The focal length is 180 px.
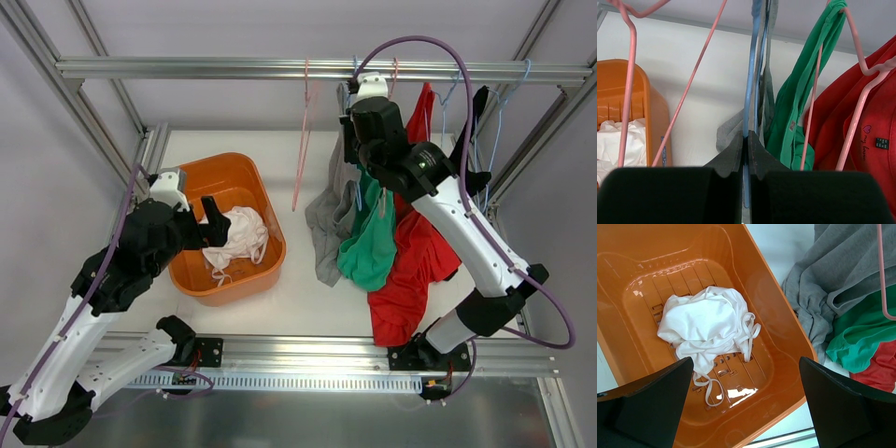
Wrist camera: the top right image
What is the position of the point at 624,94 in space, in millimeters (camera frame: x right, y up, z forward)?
(-350, 57, 513)

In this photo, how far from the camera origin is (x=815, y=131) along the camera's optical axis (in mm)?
466

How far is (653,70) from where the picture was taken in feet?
1.878

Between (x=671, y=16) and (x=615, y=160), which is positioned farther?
(x=671, y=16)

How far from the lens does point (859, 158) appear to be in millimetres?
283

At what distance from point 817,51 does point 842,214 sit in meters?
0.270

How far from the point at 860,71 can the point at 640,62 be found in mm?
612

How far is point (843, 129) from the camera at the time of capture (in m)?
0.347

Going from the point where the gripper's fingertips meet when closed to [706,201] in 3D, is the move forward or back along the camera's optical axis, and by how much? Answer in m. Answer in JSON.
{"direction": "back", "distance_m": 0.114}

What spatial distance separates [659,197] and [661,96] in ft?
1.654

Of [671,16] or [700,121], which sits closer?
[700,121]

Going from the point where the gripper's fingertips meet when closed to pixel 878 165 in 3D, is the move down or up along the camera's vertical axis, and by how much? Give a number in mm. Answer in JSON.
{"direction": "down", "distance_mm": 54}

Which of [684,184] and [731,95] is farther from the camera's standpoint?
[731,95]

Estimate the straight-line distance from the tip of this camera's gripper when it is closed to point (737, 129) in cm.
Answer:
33.8

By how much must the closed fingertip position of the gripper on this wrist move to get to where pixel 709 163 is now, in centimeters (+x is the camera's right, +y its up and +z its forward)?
(-1.6, -0.5, -6.6)

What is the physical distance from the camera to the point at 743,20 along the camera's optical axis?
0.593 m

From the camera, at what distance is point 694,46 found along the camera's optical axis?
23.60 inches

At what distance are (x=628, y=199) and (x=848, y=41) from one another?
71.9cm

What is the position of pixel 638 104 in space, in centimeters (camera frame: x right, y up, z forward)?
(-30.8, 2.8, 51.5)

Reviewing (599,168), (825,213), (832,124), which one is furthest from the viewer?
(599,168)

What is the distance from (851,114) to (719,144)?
323 millimetres

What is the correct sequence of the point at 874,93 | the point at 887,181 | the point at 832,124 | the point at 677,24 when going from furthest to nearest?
the point at 677,24, the point at 832,124, the point at 874,93, the point at 887,181

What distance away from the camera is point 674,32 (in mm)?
614

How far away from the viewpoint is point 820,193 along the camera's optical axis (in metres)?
0.031

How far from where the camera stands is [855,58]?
2.011 ft

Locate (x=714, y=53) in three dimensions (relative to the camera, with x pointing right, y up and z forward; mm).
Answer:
(-105, 200, 595)

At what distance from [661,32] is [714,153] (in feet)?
1.474
